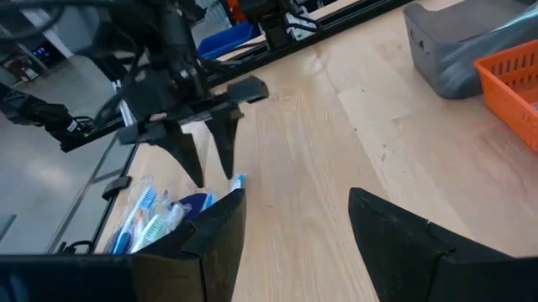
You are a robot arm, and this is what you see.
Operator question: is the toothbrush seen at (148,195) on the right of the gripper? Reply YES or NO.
NO
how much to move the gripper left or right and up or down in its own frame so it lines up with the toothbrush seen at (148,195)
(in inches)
7 left, then 5 down
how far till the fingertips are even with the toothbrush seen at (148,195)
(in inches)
8
